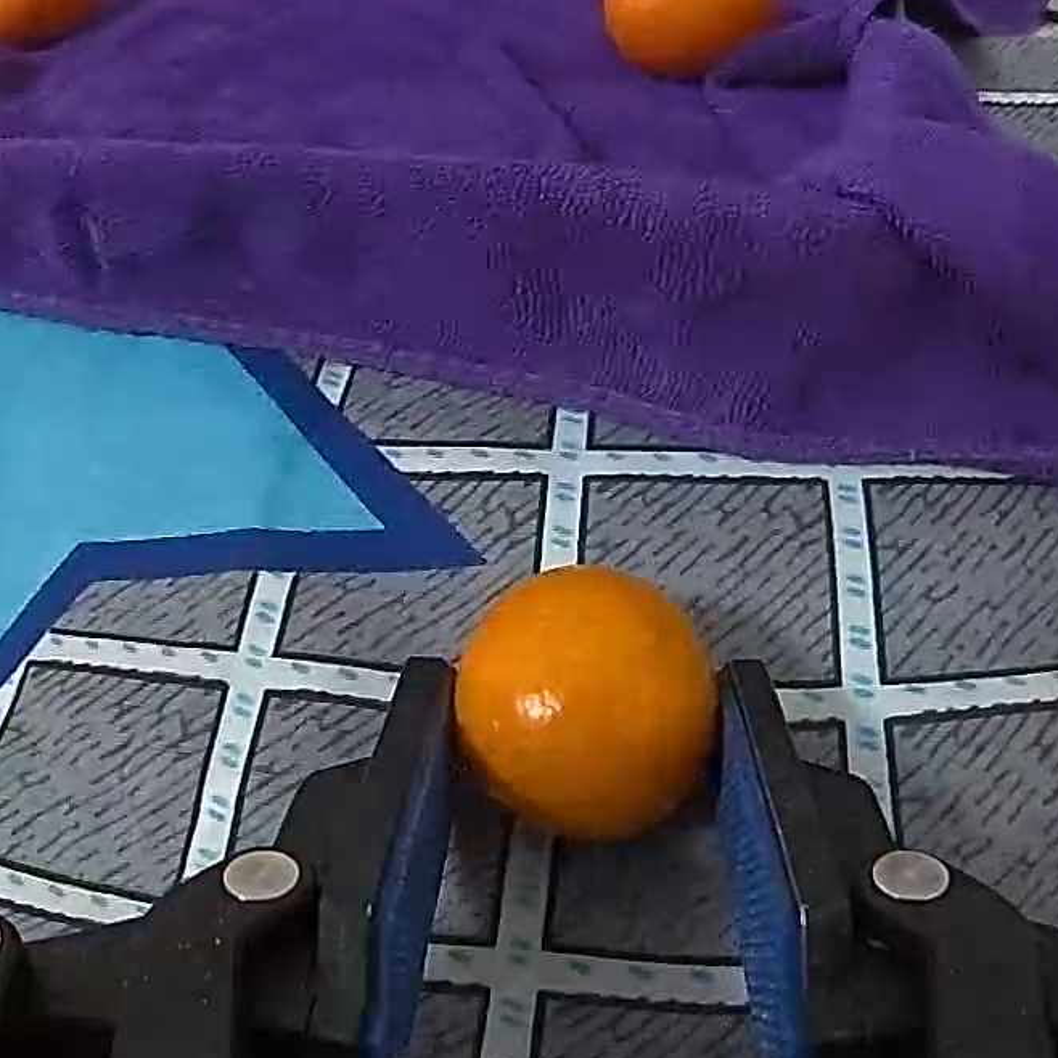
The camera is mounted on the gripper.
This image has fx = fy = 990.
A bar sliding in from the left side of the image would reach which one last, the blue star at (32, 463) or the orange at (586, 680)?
the orange
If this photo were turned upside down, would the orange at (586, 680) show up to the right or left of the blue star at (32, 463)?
left
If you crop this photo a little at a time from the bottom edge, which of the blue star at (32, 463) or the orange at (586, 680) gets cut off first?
the orange
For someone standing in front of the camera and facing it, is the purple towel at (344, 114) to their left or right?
right
